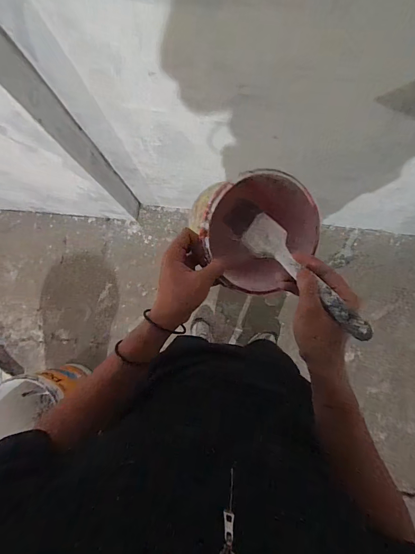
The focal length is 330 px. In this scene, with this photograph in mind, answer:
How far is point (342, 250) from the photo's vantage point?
5.039 ft

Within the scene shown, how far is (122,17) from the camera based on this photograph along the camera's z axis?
52.6cm

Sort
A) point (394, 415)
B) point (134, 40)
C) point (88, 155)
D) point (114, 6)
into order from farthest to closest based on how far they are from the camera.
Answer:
1. point (394, 415)
2. point (88, 155)
3. point (134, 40)
4. point (114, 6)

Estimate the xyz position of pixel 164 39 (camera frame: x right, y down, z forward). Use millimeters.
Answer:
(-73, -405, 558)

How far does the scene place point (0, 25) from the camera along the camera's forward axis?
22.17 inches

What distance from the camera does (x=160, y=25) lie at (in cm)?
53.1

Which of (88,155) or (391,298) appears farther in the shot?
(391,298)

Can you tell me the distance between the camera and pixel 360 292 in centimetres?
155.2

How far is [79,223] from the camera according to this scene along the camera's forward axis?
64.51 inches

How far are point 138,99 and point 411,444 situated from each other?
5.794 ft

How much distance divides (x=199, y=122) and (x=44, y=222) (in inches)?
47.36

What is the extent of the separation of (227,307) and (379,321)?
2.428ft

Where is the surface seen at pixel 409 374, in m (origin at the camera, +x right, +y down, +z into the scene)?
(0.941, 0.455, 1.522)

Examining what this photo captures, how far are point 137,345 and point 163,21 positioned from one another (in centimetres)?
50.6

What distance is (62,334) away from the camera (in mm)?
1657

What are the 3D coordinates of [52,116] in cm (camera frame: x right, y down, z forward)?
(-36.3, -37.6, 76.5)

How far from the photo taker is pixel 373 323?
1.589 metres

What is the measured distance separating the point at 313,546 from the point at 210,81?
31.45 inches

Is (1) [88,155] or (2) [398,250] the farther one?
(2) [398,250]

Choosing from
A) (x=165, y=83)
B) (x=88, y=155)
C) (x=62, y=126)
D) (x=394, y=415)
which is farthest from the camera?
(x=394, y=415)

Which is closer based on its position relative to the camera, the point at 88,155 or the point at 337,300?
the point at 337,300

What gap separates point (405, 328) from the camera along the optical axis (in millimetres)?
1542

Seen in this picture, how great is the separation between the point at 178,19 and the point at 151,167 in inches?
24.56
